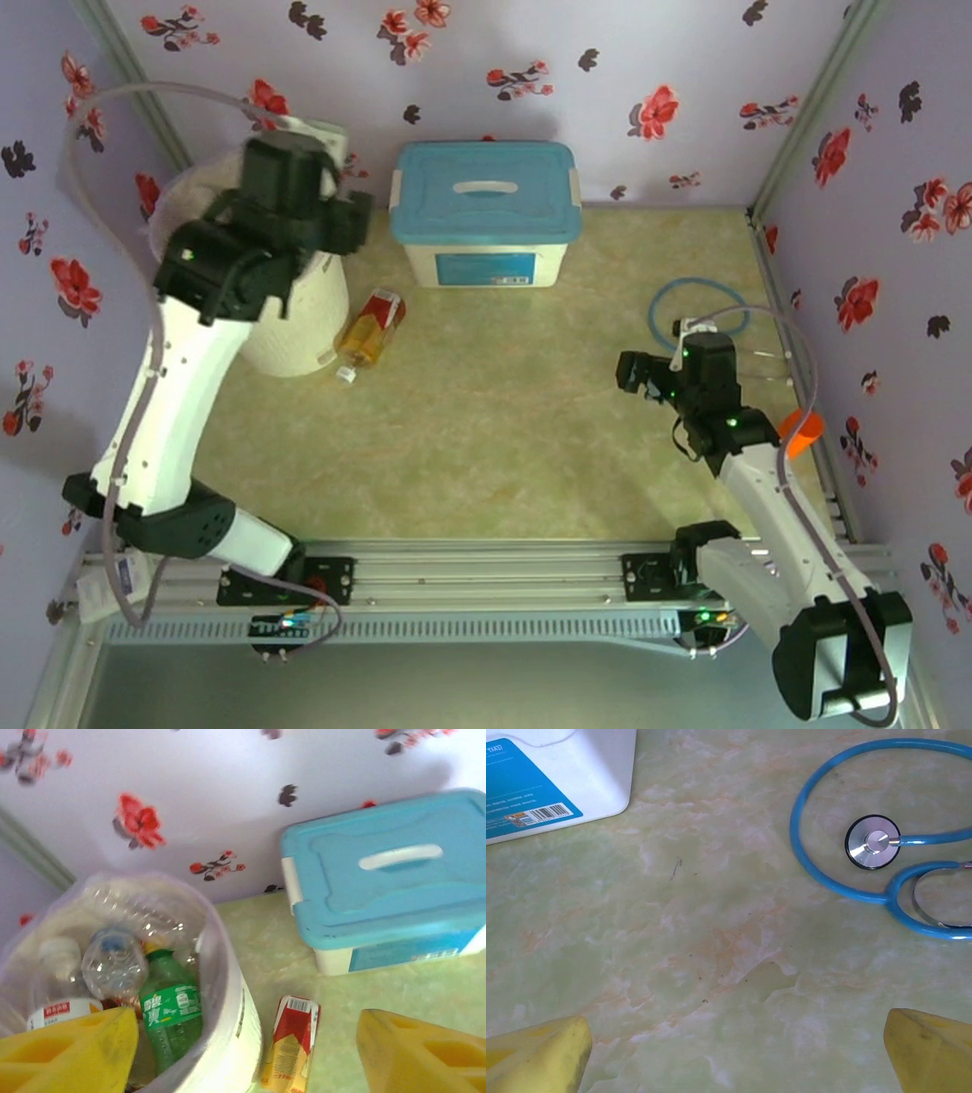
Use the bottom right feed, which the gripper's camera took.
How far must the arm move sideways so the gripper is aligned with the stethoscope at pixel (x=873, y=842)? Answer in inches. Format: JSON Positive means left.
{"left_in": -4.5}
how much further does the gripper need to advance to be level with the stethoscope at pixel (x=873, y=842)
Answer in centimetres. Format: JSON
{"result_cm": 17.4}
